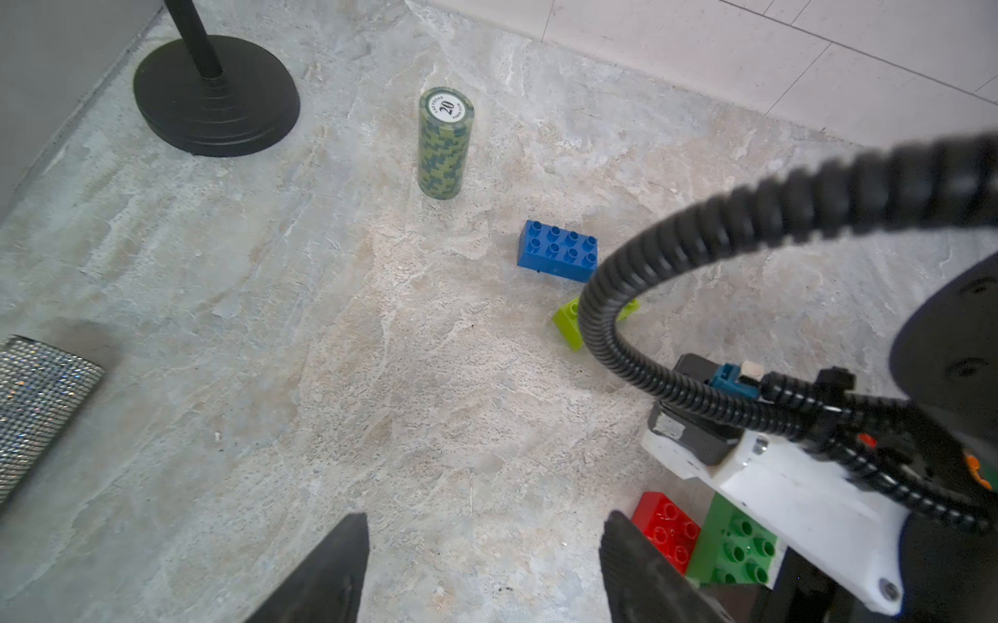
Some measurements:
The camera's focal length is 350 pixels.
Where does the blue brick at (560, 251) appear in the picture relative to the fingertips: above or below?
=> above
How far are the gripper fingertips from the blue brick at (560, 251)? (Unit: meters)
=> 0.219
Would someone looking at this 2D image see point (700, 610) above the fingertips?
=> no
